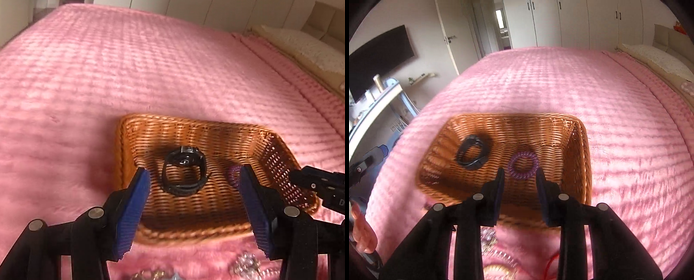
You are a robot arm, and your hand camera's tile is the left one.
How much is the distance from the black watch located at x=184, y=171 to the point at x=221, y=153?
a: 43 cm
b: 20 cm
c: 5 cm
d: 10 cm
d: 10 cm
For this image, is the camera closer to the wicker basket located at x=196, y=221 or not, when compared with the black watch located at x=184, y=171?
a: Yes
b: No
a: Yes
Looking at this photo, is the point at x=306, y=64 or the point at x=120, y=79 farther from where the picture was taken?
a: the point at x=306, y=64
b: the point at x=120, y=79
a: the point at x=306, y=64
